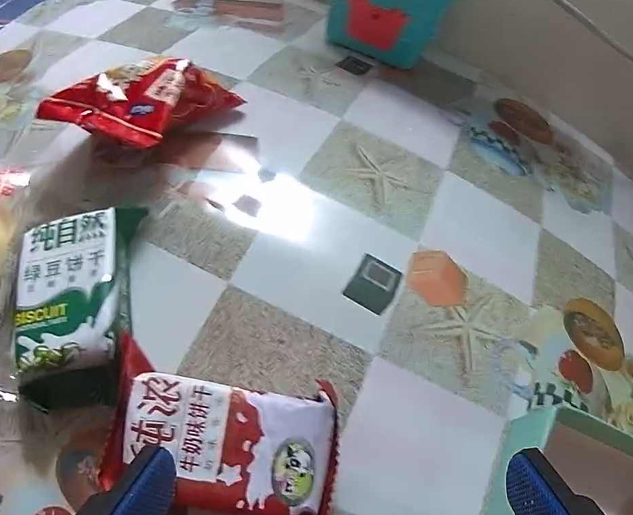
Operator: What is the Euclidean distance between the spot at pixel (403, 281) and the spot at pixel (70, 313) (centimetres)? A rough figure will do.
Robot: 14cm
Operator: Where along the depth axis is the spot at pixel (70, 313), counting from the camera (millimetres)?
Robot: 123mm
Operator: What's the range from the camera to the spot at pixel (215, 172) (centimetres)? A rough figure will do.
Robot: 20cm
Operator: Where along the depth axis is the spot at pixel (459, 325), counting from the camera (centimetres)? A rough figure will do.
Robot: 18cm
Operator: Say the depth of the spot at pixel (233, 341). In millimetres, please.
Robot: 155mm
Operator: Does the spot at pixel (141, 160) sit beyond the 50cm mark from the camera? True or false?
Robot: false
